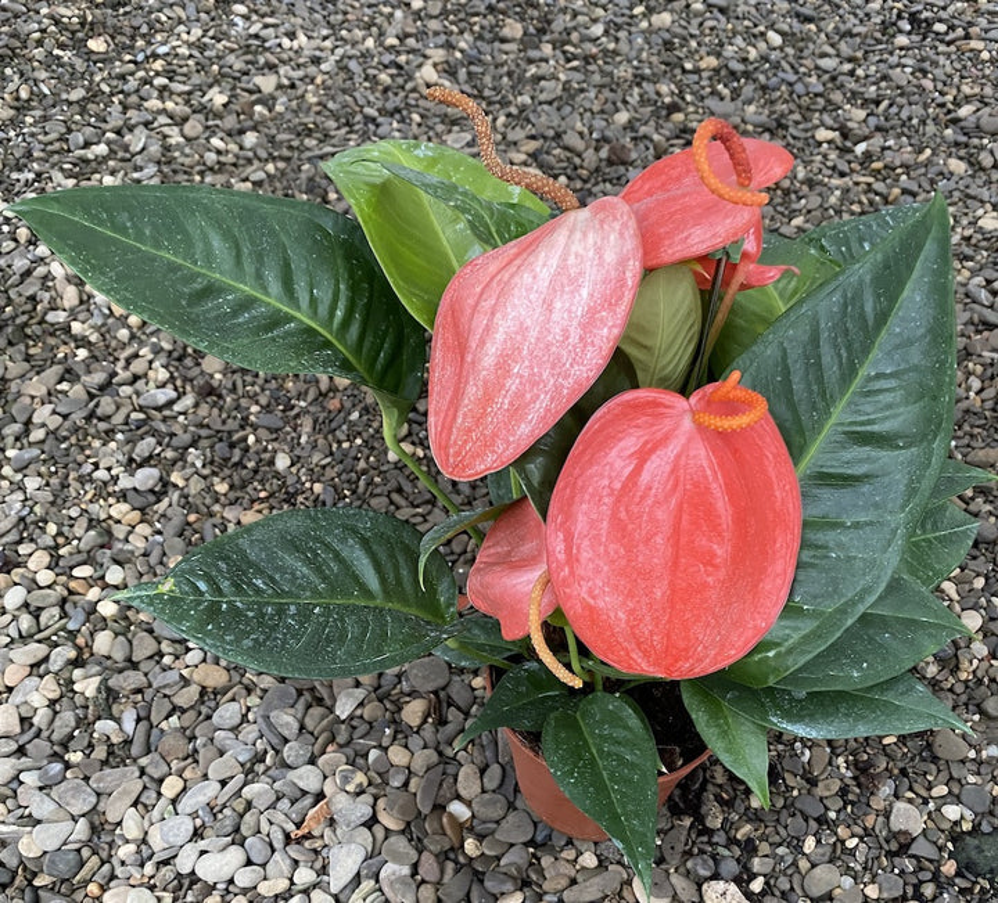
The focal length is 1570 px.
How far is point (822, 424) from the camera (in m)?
0.726
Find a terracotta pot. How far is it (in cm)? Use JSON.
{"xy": [552, 792], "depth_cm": 96.8}
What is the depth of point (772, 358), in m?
0.721
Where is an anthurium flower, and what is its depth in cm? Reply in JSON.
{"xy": [674, 528], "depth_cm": 63.5}
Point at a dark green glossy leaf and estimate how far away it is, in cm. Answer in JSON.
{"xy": [860, 424], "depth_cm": 71.6}
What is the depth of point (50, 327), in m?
1.309
